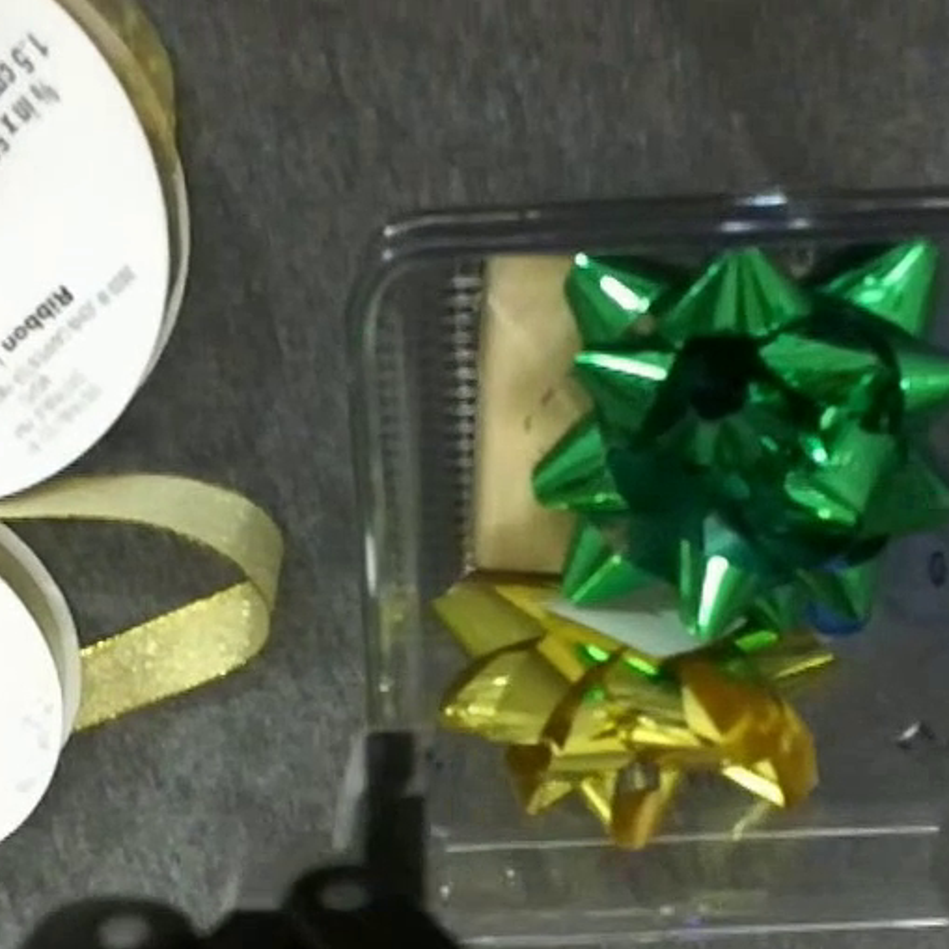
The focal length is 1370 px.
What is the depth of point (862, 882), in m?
0.211
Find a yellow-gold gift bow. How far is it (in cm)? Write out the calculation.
Location: (621, 720)
Endpoints: (452, 685), (815, 761)
Span in the image = √((815 − 452)² + (761 − 685)²) = 371 px
True span ≈ 5.8 cm
Distance = focal length × true span ÷ span in the image = 1370 × 5.8 ÷ 371 = 21.4 cm
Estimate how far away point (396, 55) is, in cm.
24.4
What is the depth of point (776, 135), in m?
0.251
